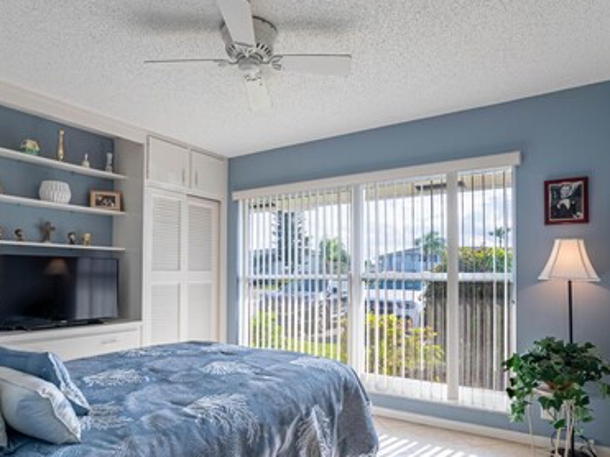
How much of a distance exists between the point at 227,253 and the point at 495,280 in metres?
2.79

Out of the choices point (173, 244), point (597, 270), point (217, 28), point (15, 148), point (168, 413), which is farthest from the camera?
point (173, 244)

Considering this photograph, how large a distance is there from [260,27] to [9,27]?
1.36 m

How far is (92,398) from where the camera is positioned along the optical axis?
1.75 metres

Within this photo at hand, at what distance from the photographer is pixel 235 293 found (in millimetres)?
4879

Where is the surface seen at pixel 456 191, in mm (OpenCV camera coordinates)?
(1215, -284, 3628)

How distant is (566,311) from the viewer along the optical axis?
310cm

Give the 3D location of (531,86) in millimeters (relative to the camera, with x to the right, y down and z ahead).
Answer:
(1591, -981, 3232)

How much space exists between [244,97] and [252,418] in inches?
96.9

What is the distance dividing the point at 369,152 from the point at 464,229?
3.68 ft

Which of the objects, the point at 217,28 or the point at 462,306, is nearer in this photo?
the point at 217,28

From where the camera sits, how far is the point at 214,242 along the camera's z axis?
4926mm

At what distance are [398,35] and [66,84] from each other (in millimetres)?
2281

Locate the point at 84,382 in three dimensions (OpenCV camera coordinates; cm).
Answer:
(-100, 70, 198)

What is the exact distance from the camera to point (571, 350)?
2.70 m

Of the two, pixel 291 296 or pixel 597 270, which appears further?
pixel 291 296

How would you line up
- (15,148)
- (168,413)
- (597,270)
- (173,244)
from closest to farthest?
(168,413)
(597,270)
(15,148)
(173,244)

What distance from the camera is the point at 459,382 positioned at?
347 cm

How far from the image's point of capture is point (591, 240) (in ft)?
10.1

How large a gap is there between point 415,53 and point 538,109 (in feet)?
4.05

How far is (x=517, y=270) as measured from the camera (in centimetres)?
333

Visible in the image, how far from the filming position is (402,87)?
3.25m

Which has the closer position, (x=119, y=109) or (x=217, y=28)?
(x=217, y=28)
